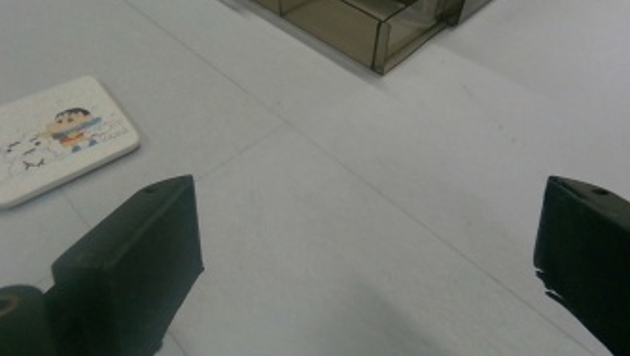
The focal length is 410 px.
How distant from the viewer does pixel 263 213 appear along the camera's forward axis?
0.163m

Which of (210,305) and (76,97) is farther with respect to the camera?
(76,97)

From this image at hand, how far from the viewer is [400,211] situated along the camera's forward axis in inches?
6.50

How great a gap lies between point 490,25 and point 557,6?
5.9cm

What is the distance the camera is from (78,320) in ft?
0.210

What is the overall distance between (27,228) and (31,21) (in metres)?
0.149

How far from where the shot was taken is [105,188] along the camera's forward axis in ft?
0.554

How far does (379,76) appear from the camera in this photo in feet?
0.715

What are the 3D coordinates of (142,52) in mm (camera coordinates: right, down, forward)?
(-93, -68, 225)

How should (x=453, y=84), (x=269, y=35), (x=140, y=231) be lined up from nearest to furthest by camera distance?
(x=140, y=231) < (x=453, y=84) < (x=269, y=35)

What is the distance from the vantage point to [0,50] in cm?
22.4

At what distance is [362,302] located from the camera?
0.465 feet

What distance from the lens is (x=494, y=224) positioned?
0.162 metres

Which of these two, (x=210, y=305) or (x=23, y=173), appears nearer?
(x=210, y=305)

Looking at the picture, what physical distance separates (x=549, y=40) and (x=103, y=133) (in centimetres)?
25.1

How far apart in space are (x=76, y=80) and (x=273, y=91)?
0.312ft

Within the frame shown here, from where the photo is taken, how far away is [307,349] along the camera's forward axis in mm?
132

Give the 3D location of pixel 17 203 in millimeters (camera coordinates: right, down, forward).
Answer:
(-113, 10, 160)

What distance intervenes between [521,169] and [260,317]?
0.422 feet

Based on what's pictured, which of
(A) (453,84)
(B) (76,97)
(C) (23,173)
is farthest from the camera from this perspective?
(A) (453,84)

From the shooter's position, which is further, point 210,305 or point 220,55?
point 220,55

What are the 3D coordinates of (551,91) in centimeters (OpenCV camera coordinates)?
(12.7, -4.6, 21.5)

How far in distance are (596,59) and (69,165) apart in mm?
280
